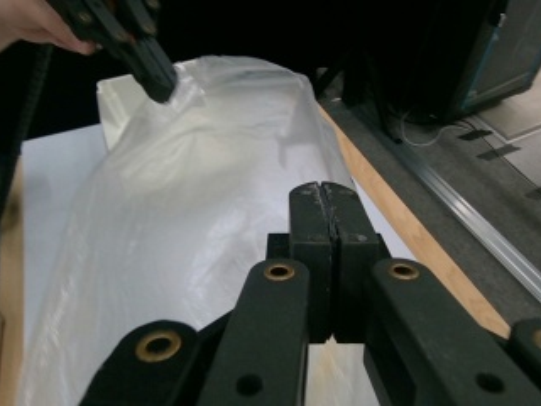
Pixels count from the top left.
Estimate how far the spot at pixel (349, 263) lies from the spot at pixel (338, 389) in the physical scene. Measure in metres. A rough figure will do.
0.38 m.
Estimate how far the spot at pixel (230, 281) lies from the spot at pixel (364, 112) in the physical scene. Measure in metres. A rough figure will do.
1.53 m.
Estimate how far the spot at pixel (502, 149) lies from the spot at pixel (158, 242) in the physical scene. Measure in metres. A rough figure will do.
1.65 m.
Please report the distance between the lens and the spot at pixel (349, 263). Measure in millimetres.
79 mm.
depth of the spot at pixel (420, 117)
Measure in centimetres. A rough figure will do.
173 cm.
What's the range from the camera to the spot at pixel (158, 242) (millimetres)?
529 mm.
